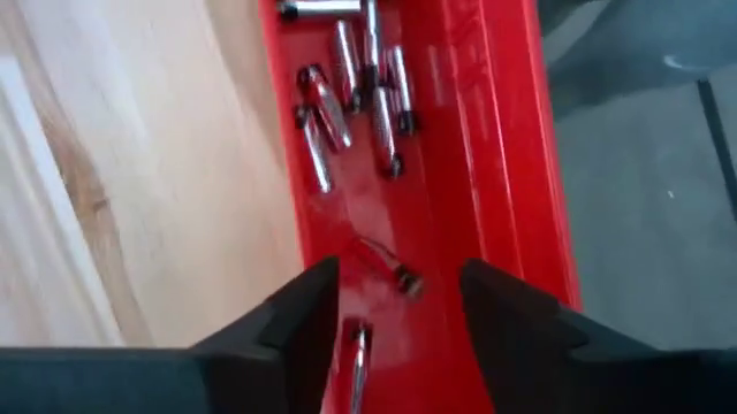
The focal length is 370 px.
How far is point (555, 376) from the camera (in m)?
0.062
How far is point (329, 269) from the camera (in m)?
0.094
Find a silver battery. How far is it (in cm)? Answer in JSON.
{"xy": [343, 38], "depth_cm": 21.2}
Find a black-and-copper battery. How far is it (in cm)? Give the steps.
Position in the image: (320, 98)
Endpoints: (305, 67), (347, 148)
Apparent size = √((347 - 305)² + (148 - 67)²) = 91 px
True size ≈ 5.0 cm
Depth = focal length · true size / apparent size = 370 · 5.0 / 91 = 20.3 cm
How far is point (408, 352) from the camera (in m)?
0.222
